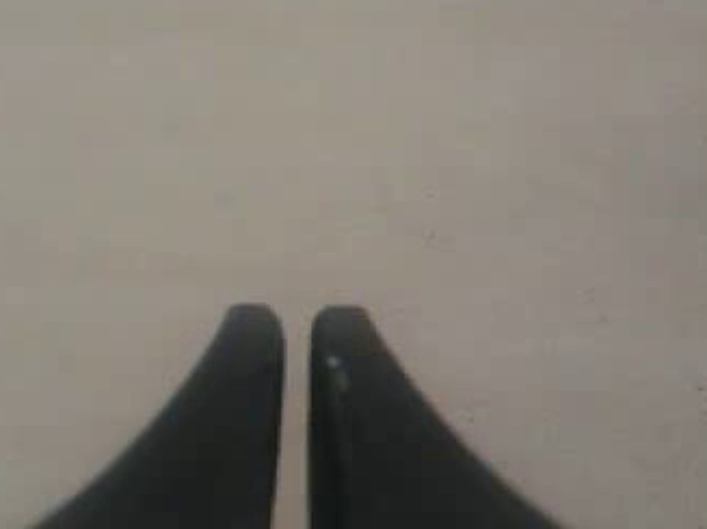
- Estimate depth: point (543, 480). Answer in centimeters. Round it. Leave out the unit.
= 33
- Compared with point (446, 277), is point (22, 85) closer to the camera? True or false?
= False
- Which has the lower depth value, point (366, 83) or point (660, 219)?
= point (660, 219)
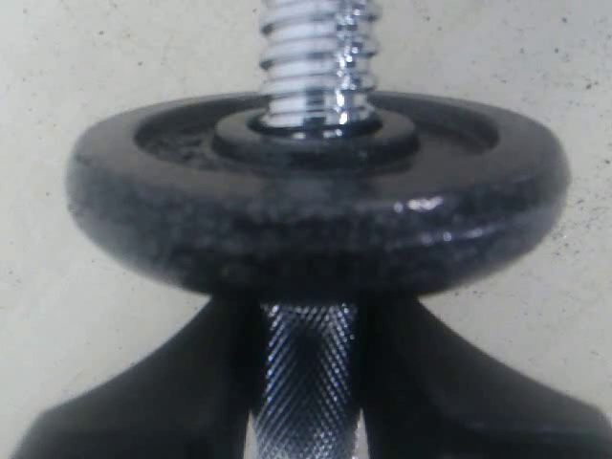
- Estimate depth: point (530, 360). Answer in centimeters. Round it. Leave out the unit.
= 14
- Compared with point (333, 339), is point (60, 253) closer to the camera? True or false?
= False
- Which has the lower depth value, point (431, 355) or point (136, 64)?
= point (431, 355)
